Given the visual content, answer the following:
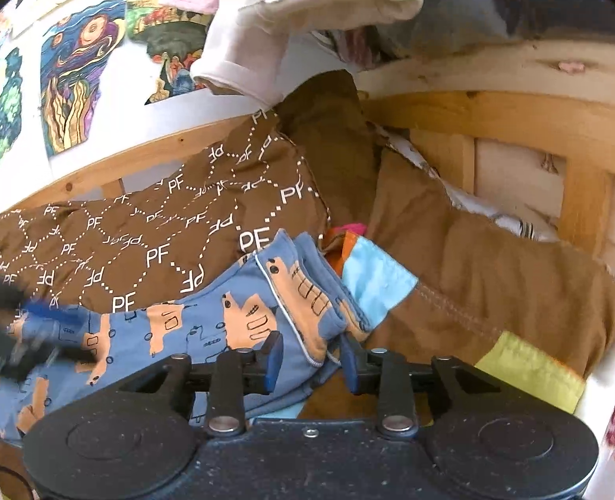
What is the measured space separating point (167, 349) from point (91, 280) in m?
0.180

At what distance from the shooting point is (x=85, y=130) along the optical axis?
483mm

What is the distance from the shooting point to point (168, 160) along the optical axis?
0.509 meters

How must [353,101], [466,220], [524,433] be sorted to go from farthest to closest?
[353,101] > [466,220] > [524,433]

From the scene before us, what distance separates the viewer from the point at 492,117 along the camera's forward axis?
238 mm

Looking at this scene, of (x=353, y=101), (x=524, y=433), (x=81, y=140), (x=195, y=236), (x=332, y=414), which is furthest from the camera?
(x=81, y=140)

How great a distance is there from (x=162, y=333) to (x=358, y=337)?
18.5 centimetres

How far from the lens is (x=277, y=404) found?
0.152m

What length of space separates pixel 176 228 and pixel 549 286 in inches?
14.69

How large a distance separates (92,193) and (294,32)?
0.499m

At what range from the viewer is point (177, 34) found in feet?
1.506

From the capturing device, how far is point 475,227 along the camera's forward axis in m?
0.168

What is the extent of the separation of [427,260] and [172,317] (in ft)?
0.735

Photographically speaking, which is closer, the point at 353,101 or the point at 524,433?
the point at 524,433

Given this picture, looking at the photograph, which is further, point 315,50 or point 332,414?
point 315,50

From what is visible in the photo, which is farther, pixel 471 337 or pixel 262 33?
pixel 262 33

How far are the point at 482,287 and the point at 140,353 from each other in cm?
26.4

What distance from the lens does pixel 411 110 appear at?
0.370 m

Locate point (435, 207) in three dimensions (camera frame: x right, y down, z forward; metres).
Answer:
(0.107, -0.037, 0.230)

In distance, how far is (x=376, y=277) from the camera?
0.177 metres

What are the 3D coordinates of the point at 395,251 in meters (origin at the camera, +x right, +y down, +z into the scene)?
(0.058, 0.001, 0.186)

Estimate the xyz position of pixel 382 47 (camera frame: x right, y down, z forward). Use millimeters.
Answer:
(115, -324, 376)

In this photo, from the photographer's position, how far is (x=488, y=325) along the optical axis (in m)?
0.102
